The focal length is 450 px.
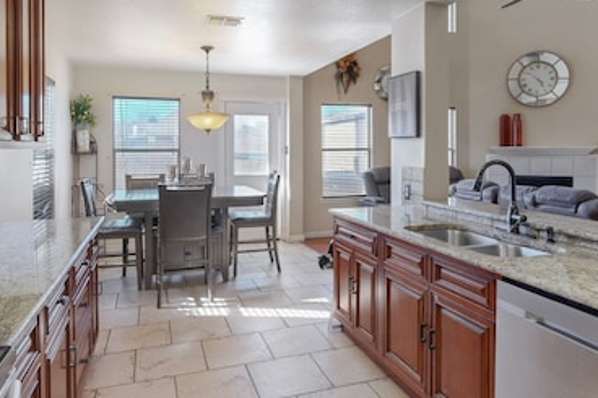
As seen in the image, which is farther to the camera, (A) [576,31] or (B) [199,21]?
(A) [576,31]

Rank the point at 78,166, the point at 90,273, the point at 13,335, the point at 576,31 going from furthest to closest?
the point at 576,31 > the point at 78,166 > the point at 90,273 > the point at 13,335

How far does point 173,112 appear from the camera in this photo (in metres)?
5.93

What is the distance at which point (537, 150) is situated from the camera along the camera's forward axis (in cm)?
693

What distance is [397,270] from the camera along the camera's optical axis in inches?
97.8

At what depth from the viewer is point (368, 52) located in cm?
673

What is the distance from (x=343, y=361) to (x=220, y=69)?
158 inches

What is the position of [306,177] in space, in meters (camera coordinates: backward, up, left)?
(-6.73, 0.35, -0.11)

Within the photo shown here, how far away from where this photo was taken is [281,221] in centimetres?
657

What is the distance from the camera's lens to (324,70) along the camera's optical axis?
21.6 feet

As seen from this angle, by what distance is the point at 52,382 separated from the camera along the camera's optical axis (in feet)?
5.71

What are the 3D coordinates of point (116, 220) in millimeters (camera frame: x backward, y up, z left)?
(-4815, -196, 1932)

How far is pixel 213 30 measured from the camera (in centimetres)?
368

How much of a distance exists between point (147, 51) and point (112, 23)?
1.03m

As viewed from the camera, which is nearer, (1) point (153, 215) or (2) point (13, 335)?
(2) point (13, 335)

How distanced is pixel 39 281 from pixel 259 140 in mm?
4861

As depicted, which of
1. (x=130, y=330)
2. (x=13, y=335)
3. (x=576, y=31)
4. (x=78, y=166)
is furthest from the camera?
(x=576, y=31)

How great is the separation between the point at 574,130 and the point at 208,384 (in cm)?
689

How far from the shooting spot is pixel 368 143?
7.01 meters

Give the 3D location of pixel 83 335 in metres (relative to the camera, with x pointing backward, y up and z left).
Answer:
(-2.45, -0.69, 1.12)

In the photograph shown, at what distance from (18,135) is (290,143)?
4.27 meters

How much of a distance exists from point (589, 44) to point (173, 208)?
6.97 meters

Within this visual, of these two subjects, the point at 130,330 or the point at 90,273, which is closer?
the point at 90,273
